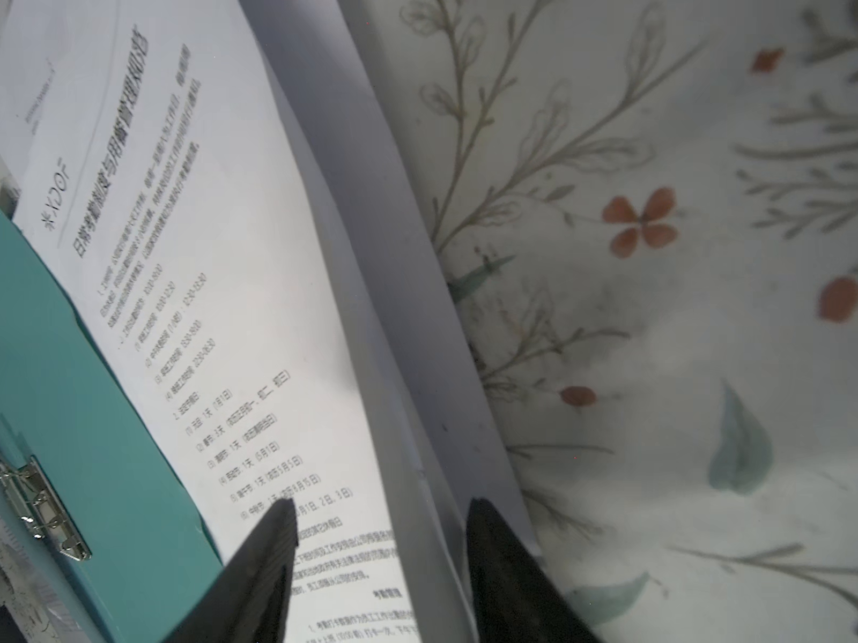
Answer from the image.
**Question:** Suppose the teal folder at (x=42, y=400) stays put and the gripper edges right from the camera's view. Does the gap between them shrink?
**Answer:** no

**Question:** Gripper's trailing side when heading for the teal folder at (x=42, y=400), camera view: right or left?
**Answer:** right

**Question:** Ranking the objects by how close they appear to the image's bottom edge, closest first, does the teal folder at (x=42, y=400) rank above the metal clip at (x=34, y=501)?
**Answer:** no

